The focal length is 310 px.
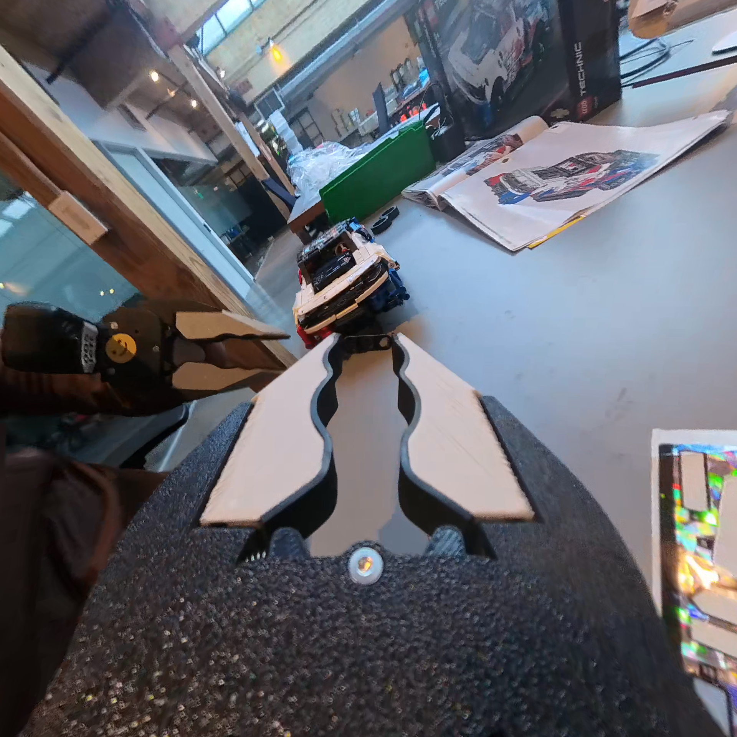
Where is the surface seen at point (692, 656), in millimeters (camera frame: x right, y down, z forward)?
(98, 87, 94)

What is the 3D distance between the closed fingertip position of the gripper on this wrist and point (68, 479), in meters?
0.330

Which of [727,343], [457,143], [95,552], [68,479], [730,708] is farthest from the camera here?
[457,143]

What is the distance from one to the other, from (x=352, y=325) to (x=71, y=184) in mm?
1077

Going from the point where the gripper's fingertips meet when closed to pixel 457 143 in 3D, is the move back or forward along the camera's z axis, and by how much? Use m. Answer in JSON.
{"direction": "forward", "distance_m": 0.547}

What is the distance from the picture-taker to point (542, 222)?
1.027 ft

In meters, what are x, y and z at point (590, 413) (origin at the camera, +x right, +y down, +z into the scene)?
(0.116, 0.024, 0.161)

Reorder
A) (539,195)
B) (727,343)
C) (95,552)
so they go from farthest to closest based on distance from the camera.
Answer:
(539,195)
(95,552)
(727,343)

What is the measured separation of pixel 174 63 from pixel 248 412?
6.863 metres

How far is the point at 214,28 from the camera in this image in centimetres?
459.0

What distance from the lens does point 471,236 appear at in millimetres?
386

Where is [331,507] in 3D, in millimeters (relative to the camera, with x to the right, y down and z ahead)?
(-9, 34, 75)

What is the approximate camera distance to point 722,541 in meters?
0.106

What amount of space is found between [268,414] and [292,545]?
0.039 metres

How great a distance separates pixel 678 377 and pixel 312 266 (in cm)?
36.1

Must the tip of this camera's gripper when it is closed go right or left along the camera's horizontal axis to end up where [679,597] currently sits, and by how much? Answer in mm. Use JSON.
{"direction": "right", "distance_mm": 104}

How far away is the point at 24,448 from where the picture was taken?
30.3 cm

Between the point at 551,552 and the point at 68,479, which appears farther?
the point at 68,479

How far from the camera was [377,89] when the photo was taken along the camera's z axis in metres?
2.900

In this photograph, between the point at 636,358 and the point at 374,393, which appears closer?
the point at 636,358

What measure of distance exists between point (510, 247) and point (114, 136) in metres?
5.789

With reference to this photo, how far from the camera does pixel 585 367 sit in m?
0.181

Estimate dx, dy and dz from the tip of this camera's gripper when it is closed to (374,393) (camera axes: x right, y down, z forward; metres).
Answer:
(0.006, 0.036, 0.118)

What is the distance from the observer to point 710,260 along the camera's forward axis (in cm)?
18.6

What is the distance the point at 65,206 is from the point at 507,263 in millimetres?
1152

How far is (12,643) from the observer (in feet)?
0.606

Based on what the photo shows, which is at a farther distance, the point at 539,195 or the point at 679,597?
the point at 539,195
